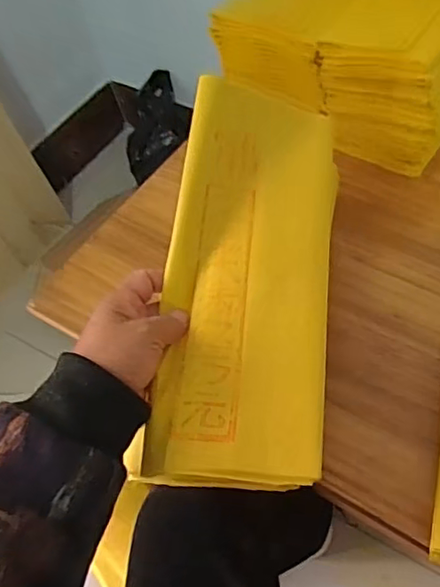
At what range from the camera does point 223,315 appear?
0.401 metres

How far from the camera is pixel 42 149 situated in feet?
4.192

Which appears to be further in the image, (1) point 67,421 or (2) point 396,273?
(2) point 396,273

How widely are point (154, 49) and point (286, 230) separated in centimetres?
114.9

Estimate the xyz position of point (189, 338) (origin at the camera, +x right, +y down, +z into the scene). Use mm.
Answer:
(-20, 34, 399)

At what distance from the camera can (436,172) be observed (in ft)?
2.015

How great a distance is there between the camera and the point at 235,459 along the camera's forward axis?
0.349 metres

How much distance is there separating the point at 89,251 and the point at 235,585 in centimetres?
37.6

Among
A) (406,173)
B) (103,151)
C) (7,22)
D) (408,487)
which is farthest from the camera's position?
(103,151)

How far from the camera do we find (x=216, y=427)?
0.356 meters

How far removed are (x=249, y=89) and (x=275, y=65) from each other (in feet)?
0.507

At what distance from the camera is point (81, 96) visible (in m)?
1.346

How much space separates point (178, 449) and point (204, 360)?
0.063 meters

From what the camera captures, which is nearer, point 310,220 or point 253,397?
point 253,397

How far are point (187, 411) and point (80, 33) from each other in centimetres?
117.2

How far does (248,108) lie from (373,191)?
0.202 metres

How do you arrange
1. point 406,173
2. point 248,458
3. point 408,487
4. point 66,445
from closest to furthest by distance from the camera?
point 66,445 < point 248,458 < point 408,487 < point 406,173

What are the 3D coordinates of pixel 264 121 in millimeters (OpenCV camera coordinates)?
(40, -139, 478)

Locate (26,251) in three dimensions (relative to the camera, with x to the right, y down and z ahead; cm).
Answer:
(-39.3, -7.7, 125.0)

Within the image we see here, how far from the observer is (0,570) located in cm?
28.2

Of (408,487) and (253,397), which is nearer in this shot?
(253,397)

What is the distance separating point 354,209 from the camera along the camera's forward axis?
2.013ft

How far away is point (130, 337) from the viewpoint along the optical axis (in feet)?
1.171
